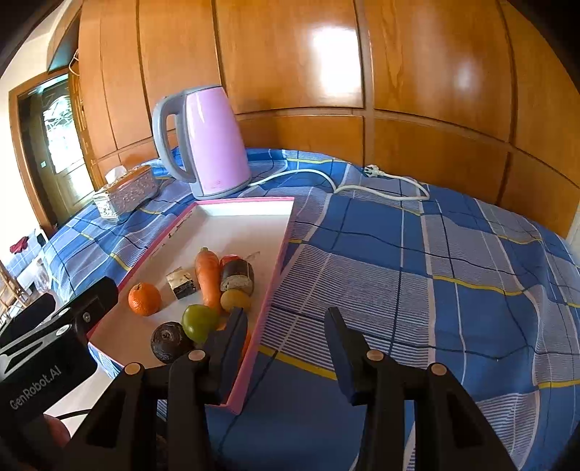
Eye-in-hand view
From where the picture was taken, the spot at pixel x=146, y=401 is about 2.1 inches away.
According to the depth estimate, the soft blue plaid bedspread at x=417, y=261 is 10.3 inches from the camera.
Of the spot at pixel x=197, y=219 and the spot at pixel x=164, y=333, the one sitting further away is the spot at pixel x=197, y=219.
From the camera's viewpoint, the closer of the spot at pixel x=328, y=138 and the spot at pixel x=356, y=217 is the spot at pixel x=356, y=217.
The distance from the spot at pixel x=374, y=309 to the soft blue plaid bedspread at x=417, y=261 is 4.3 inches.
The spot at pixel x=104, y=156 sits 35.0 inches from the camera.
